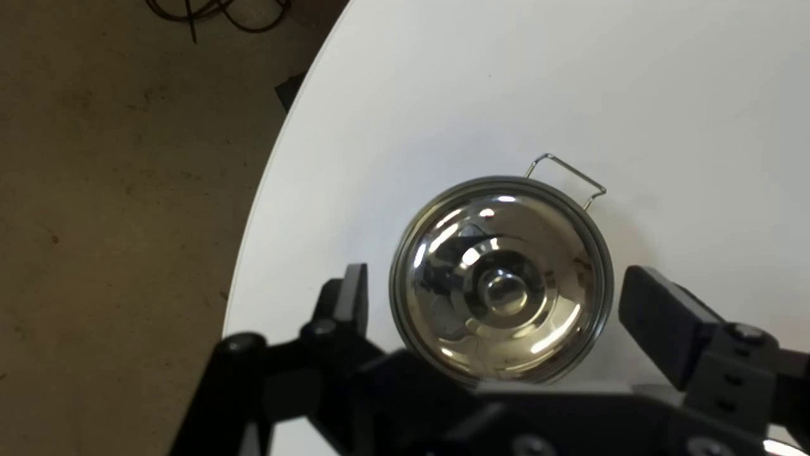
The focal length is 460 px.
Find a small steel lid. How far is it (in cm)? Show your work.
Pixel: (502, 268)
Endpoints: (393, 315), (607, 251)
Apparent span = sqrt((607 - 393)^2 + (315 - 251)^2) = 223 px
True span: about 10.2 cm
Distance from the camera = focal length * true span / apparent span = 460 * 10.2 / 223 = 21.0 cm
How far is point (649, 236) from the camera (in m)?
0.25
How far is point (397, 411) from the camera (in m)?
0.09
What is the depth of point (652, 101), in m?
0.24
